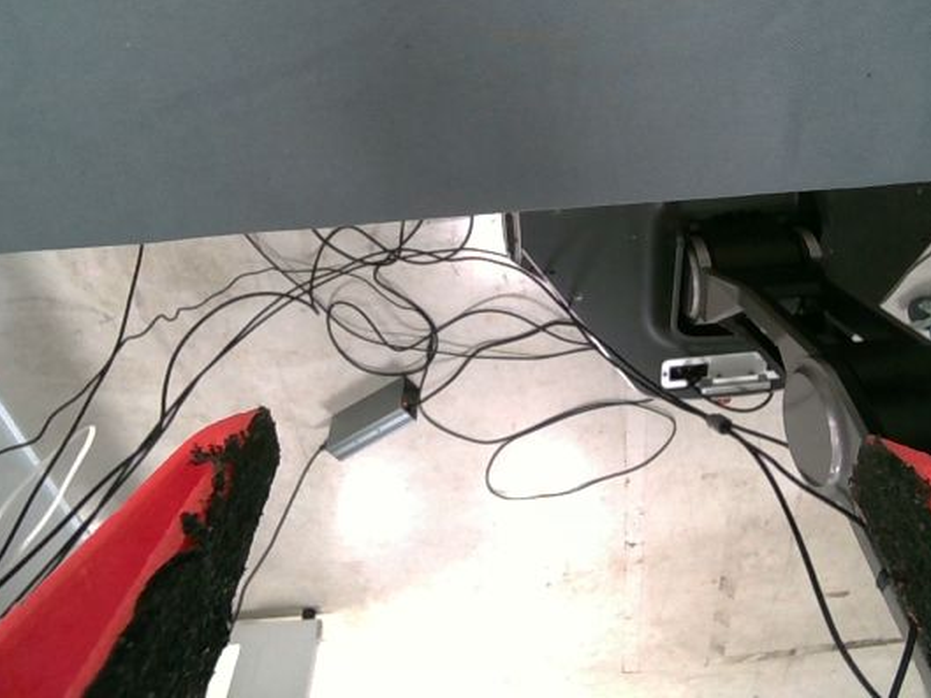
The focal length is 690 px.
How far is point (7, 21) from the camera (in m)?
0.212
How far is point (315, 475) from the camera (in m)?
1.566
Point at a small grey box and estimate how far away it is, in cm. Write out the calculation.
Position in the image: (384, 408)
Endpoints: (325, 443), (418, 392)
Span in pixels = √((418 − 325)² + (443 − 392)²) = 106 px
Physical span ≈ 22.0 cm
Depth = focal length × physical span ÷ span in pixels = 690 × 22.0 ÷ 106 = 143.2 cm
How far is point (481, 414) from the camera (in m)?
1.480
